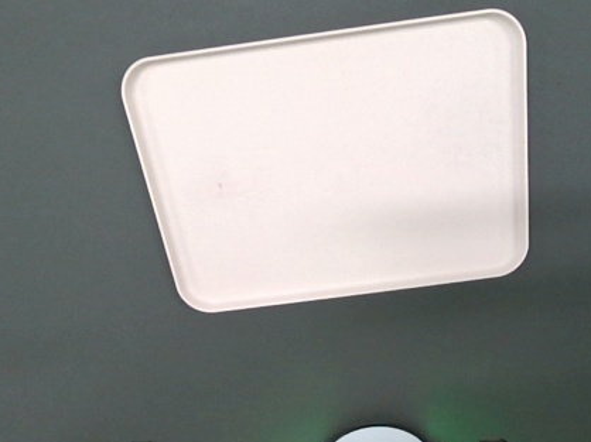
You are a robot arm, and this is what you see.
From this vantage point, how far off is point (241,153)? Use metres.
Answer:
Roughly 0.496m
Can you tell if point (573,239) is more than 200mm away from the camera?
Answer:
Yep
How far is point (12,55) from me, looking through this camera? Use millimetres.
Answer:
Roughly 488mm
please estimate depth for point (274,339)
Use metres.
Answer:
Roughly 0.565m
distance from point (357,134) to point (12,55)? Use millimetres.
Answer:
Roughly 291mm
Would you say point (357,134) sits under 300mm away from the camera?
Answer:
Nope
